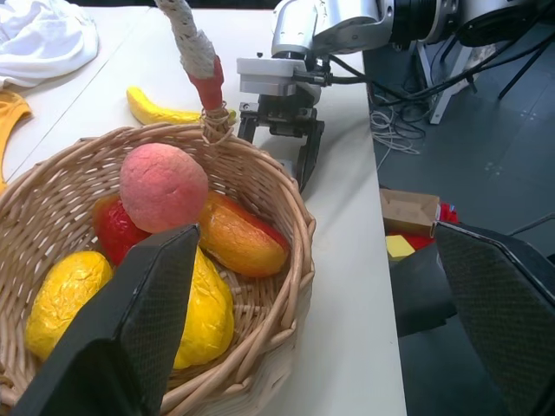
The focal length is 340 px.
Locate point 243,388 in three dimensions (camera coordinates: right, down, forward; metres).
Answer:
(-0.014, 0.076, 0.143)

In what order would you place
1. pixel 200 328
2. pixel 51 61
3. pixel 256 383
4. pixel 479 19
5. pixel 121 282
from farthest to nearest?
pixel 51 61
pixel 479 19
pixel 200 328
pixel 256 383
pixel 121 282

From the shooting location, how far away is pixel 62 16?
0.499 meters

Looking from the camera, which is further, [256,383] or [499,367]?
[256,383]

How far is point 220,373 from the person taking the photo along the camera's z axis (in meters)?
0.136

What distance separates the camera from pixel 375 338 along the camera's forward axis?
251 mm

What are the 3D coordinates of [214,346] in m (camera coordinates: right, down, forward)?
(-0.038, 0.084, 0.207)

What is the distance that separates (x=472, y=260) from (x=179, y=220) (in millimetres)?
189

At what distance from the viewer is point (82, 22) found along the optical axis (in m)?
0.517

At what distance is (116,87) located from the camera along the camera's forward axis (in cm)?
48.4

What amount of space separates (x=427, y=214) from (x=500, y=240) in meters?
1.029

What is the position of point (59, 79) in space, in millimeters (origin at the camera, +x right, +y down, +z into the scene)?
(-322, -192, 499)

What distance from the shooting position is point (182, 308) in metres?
0.085

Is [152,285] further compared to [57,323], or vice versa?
[57,323]

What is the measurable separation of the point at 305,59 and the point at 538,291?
275mm

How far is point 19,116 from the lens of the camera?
0.426 m

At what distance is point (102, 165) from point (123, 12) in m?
0.551

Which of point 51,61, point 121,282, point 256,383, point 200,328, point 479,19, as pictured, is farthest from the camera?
point 51,61

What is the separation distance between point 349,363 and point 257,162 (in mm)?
156

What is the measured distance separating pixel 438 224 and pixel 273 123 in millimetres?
247

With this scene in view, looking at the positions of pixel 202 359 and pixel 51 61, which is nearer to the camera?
pixel 202 359

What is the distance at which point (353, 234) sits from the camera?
0.309 meters

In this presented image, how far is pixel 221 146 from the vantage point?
24.3 cm
